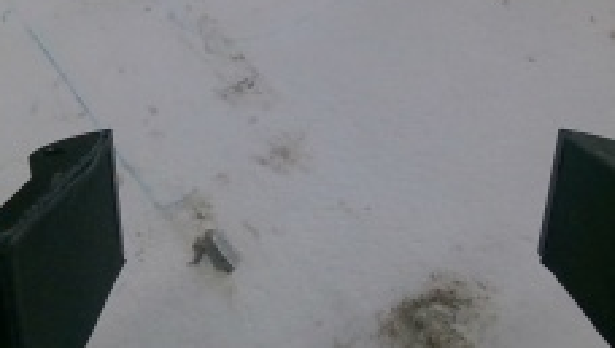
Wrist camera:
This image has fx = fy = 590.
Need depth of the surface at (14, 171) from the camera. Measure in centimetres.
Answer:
20.0 centimetres, roughly.
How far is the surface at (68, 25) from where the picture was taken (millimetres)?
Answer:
Depth: 253 millimetres.
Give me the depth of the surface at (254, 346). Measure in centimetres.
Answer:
15.8 centimetres from the camera.
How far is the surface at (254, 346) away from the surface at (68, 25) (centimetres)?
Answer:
Estimated: 17.3 centimetres.
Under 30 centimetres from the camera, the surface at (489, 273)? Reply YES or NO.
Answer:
YES
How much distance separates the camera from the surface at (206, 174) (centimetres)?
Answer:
It's 19.6 centimetres away.
